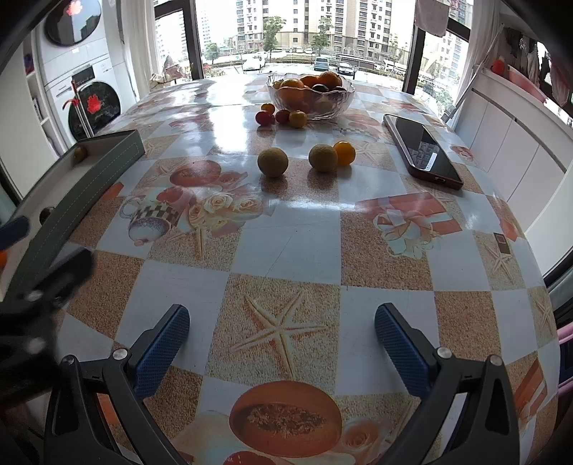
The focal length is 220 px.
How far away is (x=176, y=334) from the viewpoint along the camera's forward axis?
0.092 m

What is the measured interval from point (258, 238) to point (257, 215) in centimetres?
2.0

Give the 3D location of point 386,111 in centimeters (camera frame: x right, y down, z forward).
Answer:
(18.8, -23.6, 30.5)

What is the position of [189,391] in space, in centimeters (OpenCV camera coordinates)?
(-4.7, 7.5, 8.7)

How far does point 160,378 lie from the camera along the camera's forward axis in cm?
6.9

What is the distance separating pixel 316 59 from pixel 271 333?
136.57 inches

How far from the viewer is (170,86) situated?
0.489 meters

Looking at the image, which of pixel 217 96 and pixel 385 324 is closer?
pixel 385 324

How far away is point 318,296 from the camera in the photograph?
0.393 ft

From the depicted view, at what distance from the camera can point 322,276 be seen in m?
0.127

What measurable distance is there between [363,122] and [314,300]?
0.268m

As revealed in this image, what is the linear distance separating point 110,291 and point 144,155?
0.187 metres

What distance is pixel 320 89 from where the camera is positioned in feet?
0.802

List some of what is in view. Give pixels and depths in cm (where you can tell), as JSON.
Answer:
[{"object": "grey tray", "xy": [90, 172]}, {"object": "black phone", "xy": [421, 150], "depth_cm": 20.8}]

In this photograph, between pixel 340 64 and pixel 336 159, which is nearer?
pixel 336 159

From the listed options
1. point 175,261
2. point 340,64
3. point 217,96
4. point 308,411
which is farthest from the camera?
point 340,64

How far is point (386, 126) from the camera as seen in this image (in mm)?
261

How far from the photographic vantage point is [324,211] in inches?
6.19
